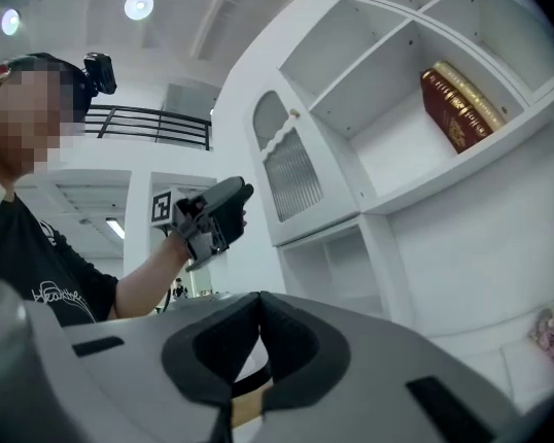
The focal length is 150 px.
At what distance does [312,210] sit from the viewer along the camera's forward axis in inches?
15.02

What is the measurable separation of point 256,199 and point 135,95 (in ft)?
11.41

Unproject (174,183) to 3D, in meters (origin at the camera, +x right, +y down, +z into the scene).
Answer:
(-1.276, -0.472, 1.671)

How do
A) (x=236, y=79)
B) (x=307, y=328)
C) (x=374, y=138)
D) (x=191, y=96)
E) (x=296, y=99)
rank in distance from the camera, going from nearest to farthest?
(x=307, y=328) < (x=296, y=99) < (x=374, y=138) < (x=236, y=79) < (x=191, y=96)

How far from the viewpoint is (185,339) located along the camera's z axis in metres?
0.05

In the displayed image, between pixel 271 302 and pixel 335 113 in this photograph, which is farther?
pixel 335 113

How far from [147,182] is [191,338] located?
182.9 centimetres

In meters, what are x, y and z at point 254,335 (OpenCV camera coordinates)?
(-0.014, 0.083, 0.098)

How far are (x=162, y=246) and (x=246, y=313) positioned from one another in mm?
258

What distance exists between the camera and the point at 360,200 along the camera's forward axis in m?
0.33

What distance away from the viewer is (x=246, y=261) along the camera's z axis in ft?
3.93

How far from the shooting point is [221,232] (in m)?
0.26

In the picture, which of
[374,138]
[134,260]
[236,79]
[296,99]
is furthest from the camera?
[236,79]

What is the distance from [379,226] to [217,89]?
13.328 feet

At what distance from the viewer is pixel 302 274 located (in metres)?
0.50

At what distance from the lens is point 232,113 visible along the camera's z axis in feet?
4.77

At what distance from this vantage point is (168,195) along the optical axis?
233mm

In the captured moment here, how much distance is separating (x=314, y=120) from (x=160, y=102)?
3504 mm

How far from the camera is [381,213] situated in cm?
38.4

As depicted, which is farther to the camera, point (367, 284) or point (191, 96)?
point (191, 96)

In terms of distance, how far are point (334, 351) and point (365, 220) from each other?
30.4cm

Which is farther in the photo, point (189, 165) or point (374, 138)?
point (189, 165)

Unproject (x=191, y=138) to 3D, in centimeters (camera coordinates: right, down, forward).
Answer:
(-132.1, -130.3, 202.6)
